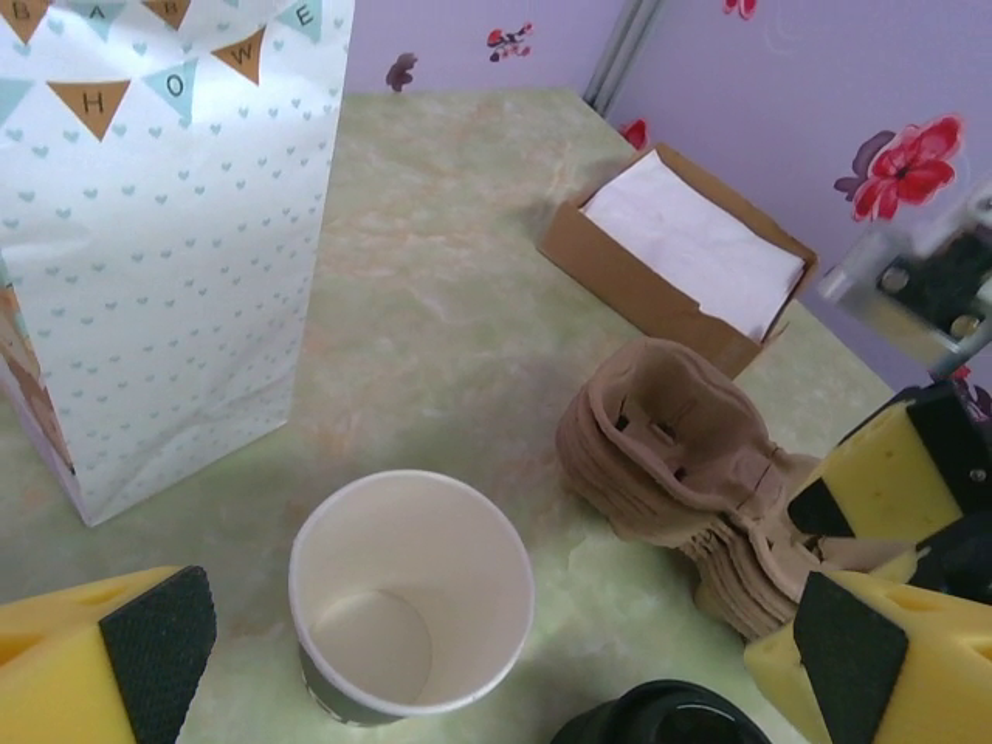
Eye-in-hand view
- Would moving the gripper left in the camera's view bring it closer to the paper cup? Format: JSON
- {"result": "yes"}
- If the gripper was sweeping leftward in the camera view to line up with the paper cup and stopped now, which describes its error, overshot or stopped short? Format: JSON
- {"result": "stopped short"}
